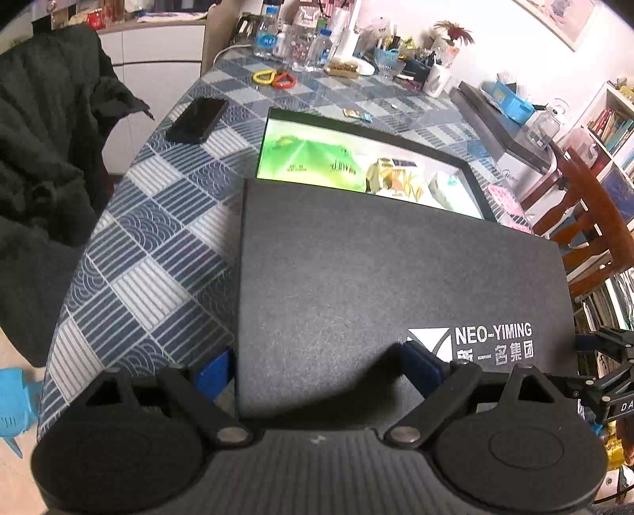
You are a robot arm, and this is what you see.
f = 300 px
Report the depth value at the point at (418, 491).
0.041m.

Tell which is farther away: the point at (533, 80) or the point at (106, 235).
The point at (533, 80).

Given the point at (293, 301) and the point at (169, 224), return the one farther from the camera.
The point at (169, 224).

